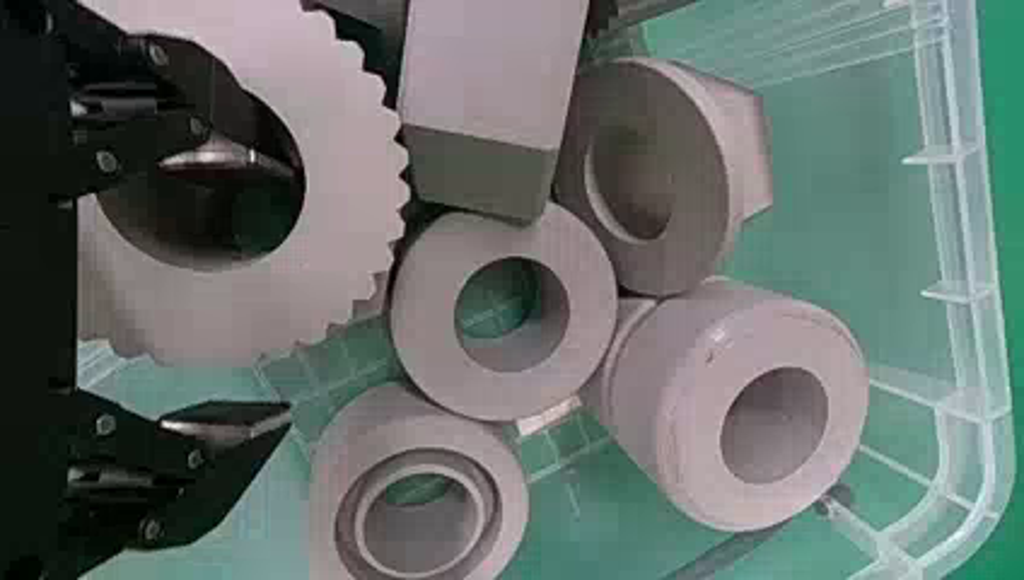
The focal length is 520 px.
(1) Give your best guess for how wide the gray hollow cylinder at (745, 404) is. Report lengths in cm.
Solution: approx. 10.2cm
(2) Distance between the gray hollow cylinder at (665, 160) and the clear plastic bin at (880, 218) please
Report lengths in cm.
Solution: approx. 7.8cm
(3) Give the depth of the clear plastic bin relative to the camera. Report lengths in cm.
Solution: approx. 18.3cm
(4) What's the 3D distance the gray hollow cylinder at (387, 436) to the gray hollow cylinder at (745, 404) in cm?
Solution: approx. 16.2cm
